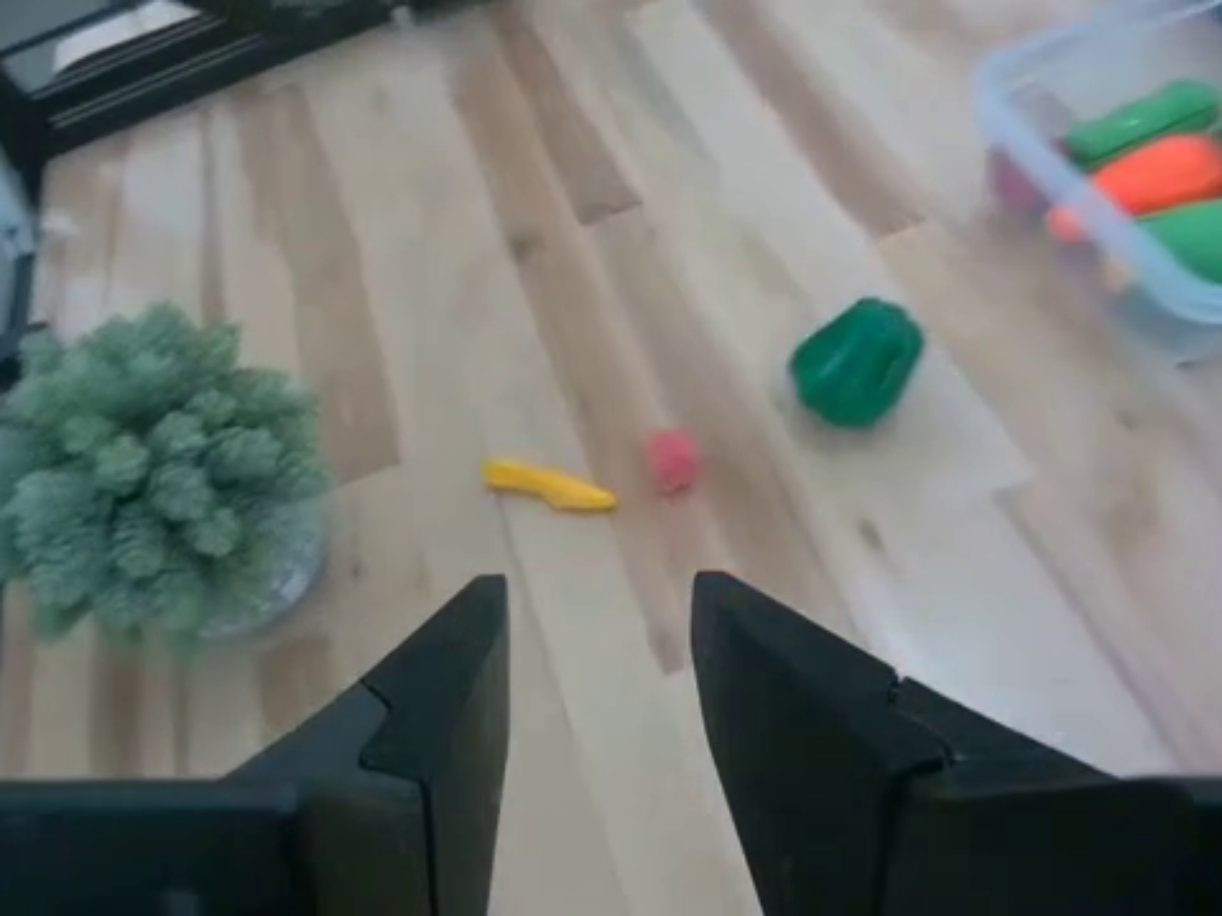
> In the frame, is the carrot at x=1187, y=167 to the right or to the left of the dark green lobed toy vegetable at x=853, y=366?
right
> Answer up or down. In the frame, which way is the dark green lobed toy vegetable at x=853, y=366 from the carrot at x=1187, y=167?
down
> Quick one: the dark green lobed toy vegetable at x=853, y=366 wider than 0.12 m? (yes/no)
No.
